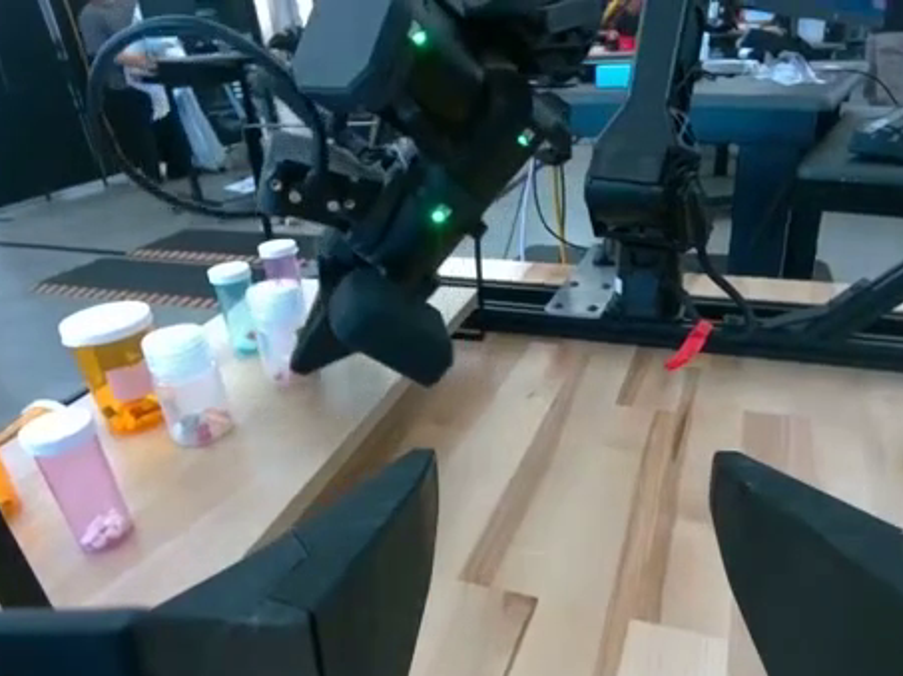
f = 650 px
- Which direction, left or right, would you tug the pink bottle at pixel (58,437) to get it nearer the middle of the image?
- right
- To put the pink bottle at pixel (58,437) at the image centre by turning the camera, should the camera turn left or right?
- left
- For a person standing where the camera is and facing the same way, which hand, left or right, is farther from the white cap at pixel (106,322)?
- right
